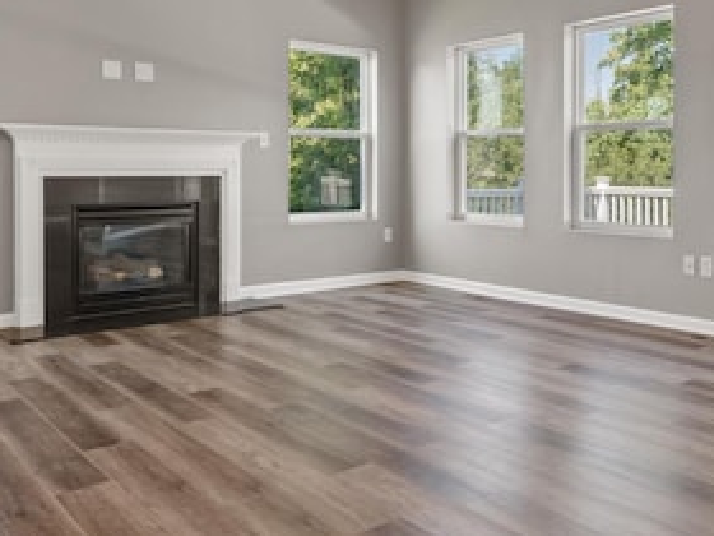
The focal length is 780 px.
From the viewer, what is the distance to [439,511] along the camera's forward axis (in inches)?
97.0

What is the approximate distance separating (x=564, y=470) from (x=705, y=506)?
0.48 metres

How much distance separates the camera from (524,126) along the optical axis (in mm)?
5893

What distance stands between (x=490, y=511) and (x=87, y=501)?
4.10ft

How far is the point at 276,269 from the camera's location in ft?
21.1

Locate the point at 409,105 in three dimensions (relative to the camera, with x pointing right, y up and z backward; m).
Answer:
(0.49, 1.48, -6.96)

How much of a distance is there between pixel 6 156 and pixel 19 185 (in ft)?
0.70

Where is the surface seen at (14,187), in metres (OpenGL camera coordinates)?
(-2.15, 0.54, -5.25)

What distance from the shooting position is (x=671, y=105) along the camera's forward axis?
15.8 feet

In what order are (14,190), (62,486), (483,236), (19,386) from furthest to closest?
(483,236), (14,190), (19,386), (62,486)

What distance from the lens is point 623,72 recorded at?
5157 mm

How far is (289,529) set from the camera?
94.3 inches

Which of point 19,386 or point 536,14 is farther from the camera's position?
point 536,14

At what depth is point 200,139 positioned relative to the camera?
578cm

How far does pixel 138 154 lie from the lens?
5.58 meters

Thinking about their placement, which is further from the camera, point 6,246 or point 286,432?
point 6,246

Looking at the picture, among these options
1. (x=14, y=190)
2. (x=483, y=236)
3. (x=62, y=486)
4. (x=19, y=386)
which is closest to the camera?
(x=62, y=486)

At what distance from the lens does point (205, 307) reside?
589cm

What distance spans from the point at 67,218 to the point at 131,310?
2.44 ft

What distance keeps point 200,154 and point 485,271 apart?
2.39m

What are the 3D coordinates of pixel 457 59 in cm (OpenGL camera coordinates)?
(87, 178, -648)

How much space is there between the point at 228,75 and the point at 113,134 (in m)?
1.06

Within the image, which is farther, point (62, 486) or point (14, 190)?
point (14, 190)
